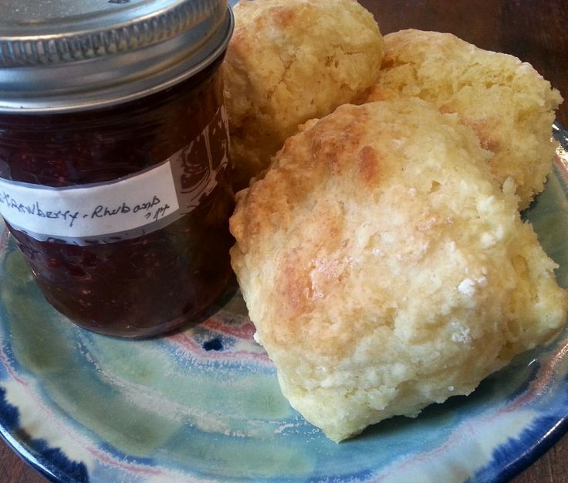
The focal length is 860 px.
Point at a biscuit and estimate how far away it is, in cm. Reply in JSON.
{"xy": [387, 265], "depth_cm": 21.6}
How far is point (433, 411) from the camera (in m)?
0.23
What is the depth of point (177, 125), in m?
0.22
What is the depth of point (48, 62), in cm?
18.8
